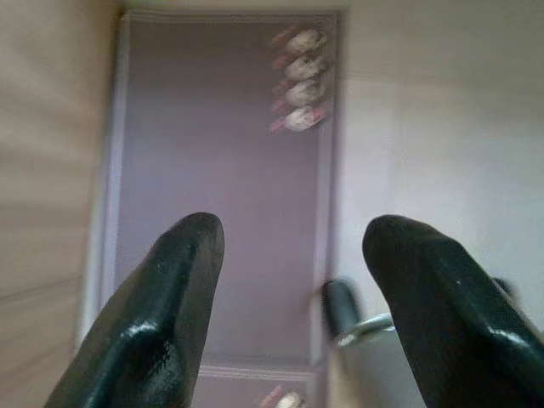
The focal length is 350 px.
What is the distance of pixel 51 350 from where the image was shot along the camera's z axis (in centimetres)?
58.2

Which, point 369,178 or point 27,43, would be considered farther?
point 369,178

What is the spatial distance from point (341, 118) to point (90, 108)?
1.488ft

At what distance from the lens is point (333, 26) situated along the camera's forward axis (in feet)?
2.12

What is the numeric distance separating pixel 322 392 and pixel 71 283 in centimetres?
49.7

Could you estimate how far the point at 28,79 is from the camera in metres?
0.47

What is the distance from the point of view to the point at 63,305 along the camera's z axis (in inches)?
23.73

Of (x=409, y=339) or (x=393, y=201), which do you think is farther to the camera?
(x=393, y=201)

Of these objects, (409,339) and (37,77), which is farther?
(37,77)

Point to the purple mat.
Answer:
(213, 171)

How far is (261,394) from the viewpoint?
0.64m

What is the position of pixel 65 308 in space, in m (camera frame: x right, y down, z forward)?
(-0.370, 0.188, 0.607)

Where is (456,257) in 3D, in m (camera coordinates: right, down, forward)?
(0.036, 0.011, 0.067)

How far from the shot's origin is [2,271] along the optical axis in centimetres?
46.1

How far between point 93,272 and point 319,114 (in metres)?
0.53

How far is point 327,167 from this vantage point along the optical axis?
646 millimetres

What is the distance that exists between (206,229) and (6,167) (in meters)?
0.50

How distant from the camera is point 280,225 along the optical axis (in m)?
0.65
